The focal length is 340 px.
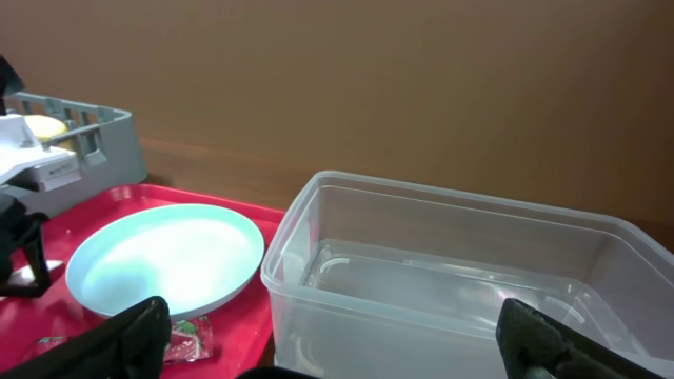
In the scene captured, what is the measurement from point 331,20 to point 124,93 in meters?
0.428

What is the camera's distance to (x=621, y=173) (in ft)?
1.779

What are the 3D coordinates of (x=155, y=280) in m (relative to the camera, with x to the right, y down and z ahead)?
(-0.176, 0.091, 0.335)

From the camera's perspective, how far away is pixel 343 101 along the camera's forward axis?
22.79 inches

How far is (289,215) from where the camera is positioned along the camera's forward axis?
28.5cm

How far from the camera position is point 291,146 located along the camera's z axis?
63.7cm

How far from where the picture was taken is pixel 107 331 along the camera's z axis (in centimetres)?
7.1

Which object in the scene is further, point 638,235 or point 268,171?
point 268,171

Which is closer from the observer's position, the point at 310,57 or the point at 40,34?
the point at 310,57

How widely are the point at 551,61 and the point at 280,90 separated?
0.421 metres

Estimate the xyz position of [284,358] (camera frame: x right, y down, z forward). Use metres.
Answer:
(-0.038, 0.132, 0.264)

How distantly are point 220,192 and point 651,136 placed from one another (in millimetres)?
655

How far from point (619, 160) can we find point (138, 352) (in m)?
0.679

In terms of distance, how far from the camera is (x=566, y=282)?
371mm

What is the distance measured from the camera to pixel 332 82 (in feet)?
1.868

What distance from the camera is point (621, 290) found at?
12.83 inches

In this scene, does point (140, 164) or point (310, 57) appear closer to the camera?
point (140, 164)
